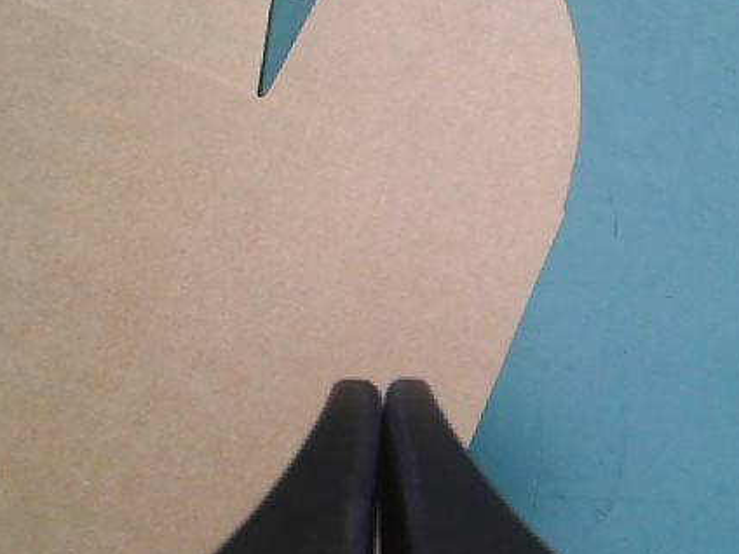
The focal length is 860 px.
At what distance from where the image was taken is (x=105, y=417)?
24.2 cm

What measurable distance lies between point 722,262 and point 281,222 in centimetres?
13.1

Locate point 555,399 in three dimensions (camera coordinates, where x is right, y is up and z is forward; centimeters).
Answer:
(5.4, -3.5, 25.3)

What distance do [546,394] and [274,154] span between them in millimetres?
107

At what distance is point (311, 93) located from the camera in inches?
10.34

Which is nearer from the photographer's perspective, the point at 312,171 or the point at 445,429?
the point at 445,429

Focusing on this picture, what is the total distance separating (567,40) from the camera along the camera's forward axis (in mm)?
264

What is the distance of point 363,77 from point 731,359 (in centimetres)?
13.7

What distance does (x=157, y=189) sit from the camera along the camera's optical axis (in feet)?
0.833

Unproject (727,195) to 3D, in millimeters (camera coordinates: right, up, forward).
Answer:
(107, 24, 257)

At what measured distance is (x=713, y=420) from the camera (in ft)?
0.820

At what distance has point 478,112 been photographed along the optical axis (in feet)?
0.860

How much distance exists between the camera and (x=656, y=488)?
24.9cm

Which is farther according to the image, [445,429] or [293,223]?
[293,223]

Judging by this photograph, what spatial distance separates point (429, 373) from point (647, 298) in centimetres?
6.8

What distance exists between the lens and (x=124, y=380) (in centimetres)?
24.4

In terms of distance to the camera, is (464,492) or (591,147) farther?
(591,147)

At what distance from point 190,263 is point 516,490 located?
11.4 cm

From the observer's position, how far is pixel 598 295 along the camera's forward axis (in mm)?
255

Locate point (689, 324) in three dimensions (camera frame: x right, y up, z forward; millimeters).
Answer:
(93, -14, 253)

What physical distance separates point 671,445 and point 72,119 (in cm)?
19.9
